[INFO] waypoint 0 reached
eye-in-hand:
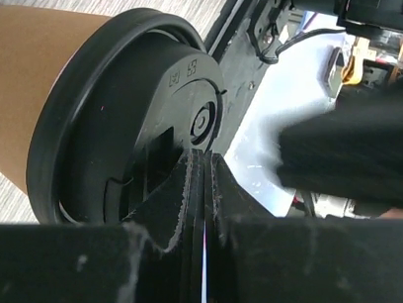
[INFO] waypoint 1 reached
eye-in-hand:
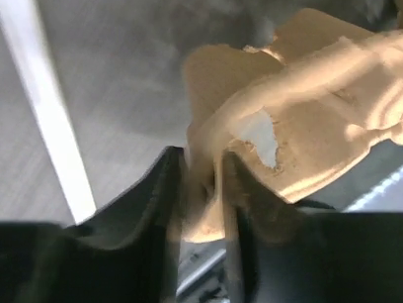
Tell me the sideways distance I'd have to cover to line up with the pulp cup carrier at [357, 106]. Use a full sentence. The left/right displacement of the pulp cup carrier at [357, 106] relative to the tool tip is 5.8 cm right.
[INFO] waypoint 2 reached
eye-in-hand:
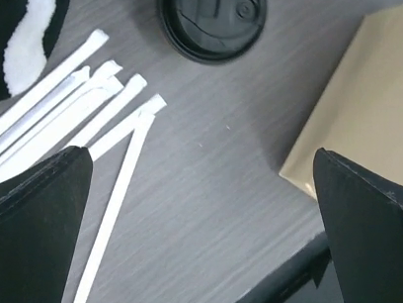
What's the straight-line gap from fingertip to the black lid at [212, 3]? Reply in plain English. Straight-line range from the fingertips to the black lid at [212, 3]: 16.9 cm.
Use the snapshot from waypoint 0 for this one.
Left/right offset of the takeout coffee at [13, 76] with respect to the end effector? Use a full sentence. To line the gripper up with the takeout coffee at [13, 76], it needs to move 5.7 cm left.
